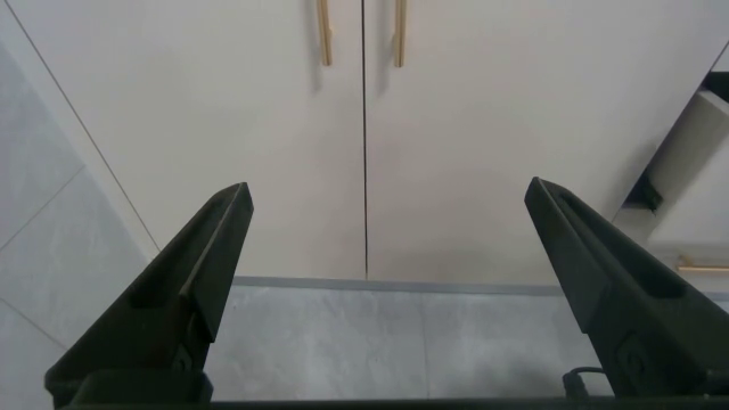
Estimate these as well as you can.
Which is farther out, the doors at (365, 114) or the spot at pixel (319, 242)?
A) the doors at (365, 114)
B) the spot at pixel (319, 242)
B
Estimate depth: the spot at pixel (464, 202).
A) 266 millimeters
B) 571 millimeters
B
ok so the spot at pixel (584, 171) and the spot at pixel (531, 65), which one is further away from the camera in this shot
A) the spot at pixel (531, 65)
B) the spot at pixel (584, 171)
B
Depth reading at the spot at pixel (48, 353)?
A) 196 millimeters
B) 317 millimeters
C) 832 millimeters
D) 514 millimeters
D
